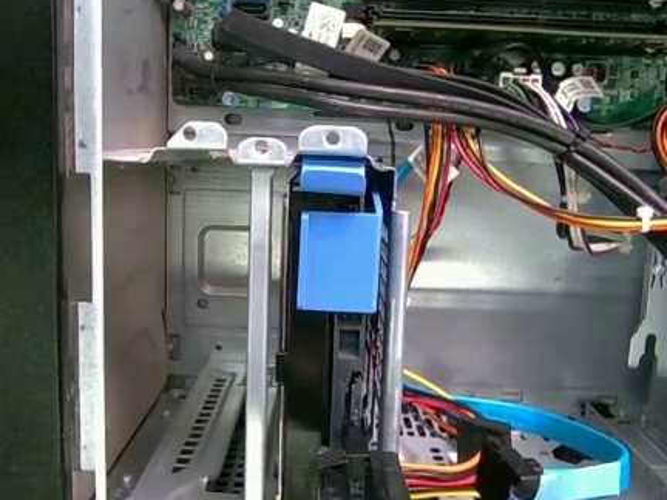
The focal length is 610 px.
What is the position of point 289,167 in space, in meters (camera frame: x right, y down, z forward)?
(-0.012, -0.023, 0.167)

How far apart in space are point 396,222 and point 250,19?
10.7 centimetres

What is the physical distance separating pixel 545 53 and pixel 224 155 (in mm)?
184

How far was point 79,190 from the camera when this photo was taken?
14.6 centimetres

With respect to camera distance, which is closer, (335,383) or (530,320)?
(335,383)

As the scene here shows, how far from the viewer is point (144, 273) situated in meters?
0.27

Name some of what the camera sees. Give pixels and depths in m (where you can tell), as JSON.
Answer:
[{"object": "disk", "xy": [337, 354], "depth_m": 0.168}, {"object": "light-blue data cable", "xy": [587, 480]}, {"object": "drive cage", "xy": [252, 144], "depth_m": 0.153}]

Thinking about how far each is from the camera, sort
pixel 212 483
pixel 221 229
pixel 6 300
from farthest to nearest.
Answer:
pixel 221 229 > pixel 212 483 > pixel 6 300

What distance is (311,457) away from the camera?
17.2 cm

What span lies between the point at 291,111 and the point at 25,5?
0.17 m

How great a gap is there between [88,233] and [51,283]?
0.01 metres

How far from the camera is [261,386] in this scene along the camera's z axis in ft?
0.55

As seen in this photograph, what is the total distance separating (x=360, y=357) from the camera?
0.17m

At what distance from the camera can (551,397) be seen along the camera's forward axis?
33.3 centimetres

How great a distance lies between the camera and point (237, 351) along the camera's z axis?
0.32 m

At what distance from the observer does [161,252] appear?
0.994 ft

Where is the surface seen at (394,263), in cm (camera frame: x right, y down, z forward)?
(1.7, 0.4, 17.0)

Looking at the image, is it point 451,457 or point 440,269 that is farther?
point 440,269
